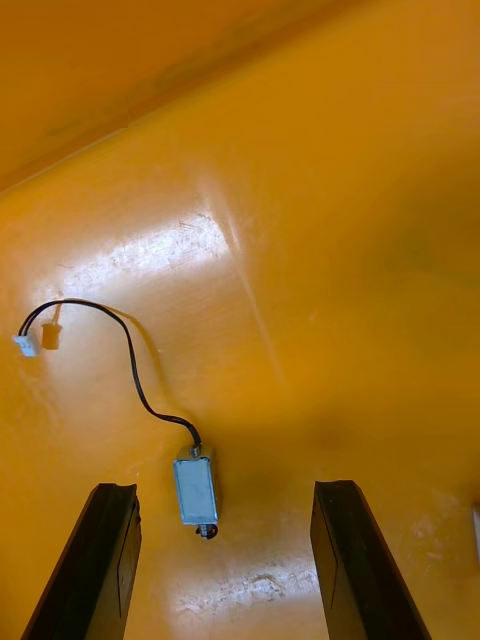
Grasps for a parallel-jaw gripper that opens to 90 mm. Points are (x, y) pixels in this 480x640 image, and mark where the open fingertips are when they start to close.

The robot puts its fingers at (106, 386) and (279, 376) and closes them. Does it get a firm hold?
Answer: No

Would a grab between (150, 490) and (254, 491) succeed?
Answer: Yes

